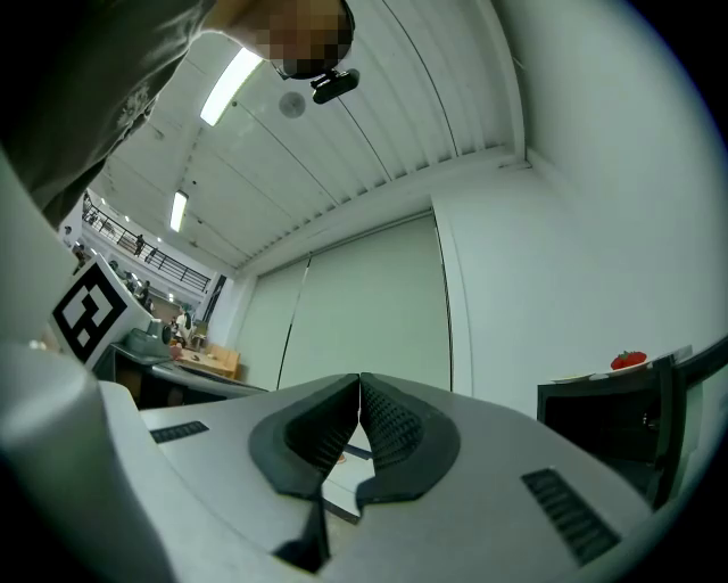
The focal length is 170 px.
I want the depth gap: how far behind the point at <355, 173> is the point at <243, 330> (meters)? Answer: 1.21
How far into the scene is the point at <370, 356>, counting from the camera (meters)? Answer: 1.32
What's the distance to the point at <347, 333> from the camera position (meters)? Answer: 1.54
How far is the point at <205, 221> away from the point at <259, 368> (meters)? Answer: 2.72
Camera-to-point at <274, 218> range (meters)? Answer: 2.29
